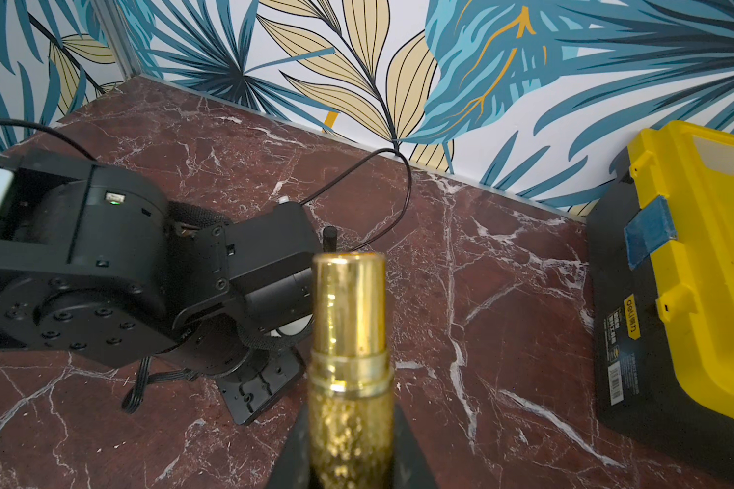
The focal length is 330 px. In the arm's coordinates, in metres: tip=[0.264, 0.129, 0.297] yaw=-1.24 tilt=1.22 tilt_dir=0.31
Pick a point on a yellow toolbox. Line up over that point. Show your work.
Yellow toolbox: pixel (710, 268)
Going straight down, the gripper lands at: (349, 421)
Error right in the picture ≈ 0.326 m
Error up in the picture ≈ 0.152 m
Picture right, in the arm's axes = (cos(yaw), sin(yaw)) = (cos(-1.24), sin(-1.24)) = (0.325, -0.946)
Picture up, in the arm's axes = (-sin(yaw), cos(yaw)) = (0.946, 0.325)
Move = error right × picture right + error up × picture up = 0.326 × (0.325, -0.946) + 0.152 × (0.946, 0.325) = (0.250, -0.259) m
Target = tip + move = (0.264, 0.129) + (0.250, -0.259) = (0.514, -0.130) m
Distance to move = √(0.250² + (-0.259)²) = 0.360 m
Lined up already (within 0.02 m)? 0.360 ≥ 0.02, so no
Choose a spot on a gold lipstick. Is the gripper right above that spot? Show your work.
Gold lipstick: pixel (349, 309)
Going straight down, the gripper lands at: (349, 421)
Error right in the picture ≈ -0.003 m
Error up in the picture ≈ 0.010 m
Picture right, in the arm's axes = (cos(yaw), sin(yaw)) = (cos(-1.24), sin(-1.24)) = (0.325, -0.946)
Picture up, in the arm's axes = (-sin(yaw), cos(yaw)) = (0.946, 0.325)
Move = error right × picture right + error up × picture up = -0.003 × (0.325, -0.946) + 0.010 × (0.946, 0.325) = (0.008, 0.006) m
Target = tip + move = (0.264, 0.129) + (0.008, 0.006) = (0.272, 0.135) m
Distance to move = √(0.008² + 0.006²) = 0.010 m
Lined up (within 0.02 m)? 0.010 < 0.02, so yes
